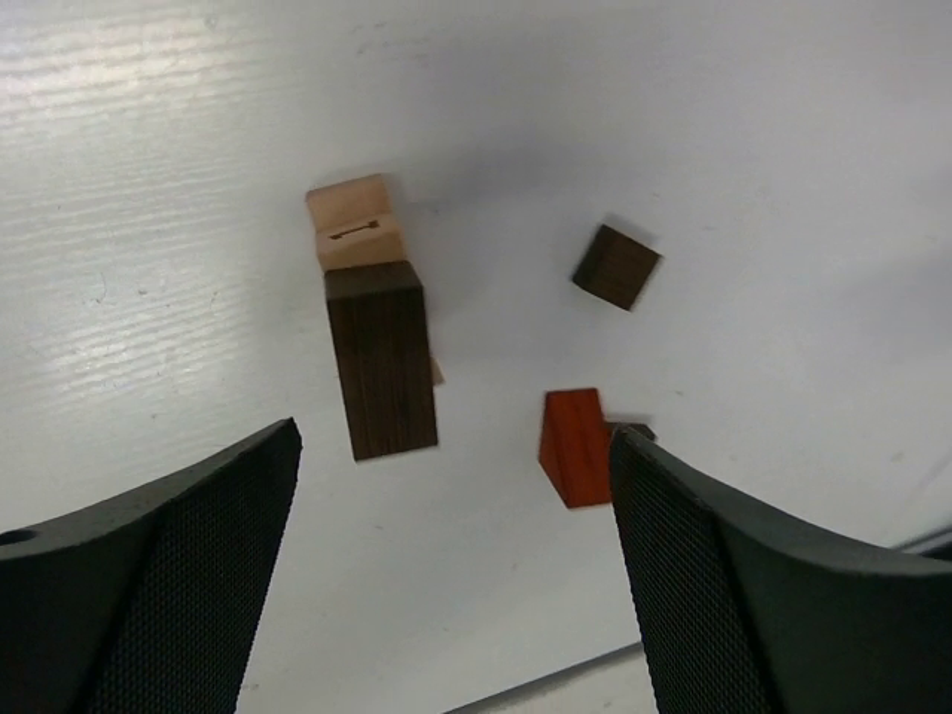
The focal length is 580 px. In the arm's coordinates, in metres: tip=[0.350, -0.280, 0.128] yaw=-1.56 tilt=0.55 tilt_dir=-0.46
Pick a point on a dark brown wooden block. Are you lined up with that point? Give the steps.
Dark brown wooden block: pixel (375, 301)
Spot straight below the gripper: (421, 366)
Offset right in the image ≈ -0.014 m
Offset up in the image ≈ 0.022 m
Image right, in the arm's axes = (cos(yaw), sin(yaw)) = (cos(-1.56), sin(-1.56)) = (0.011, -1.000)
Image up, in the arm's axes = (-sin(yaw), cos(yaw)) = (1.000, 0.011)
Move = offset right * image right + offset up * image up = -0.014 * (0.011, -1.000) + 0.022 * (1.000, 0.011) = (0.022, 0.014) m
New position = tip + move = (0.350, -0.280) + (0.022, 0.014) = (0.372, -0.266) m
Length of the move = sqrt(0.022^2 + 0.014^2) = 0.026 m
Lined up (within 0.02 m)? 0.026 >= 0.02, so no
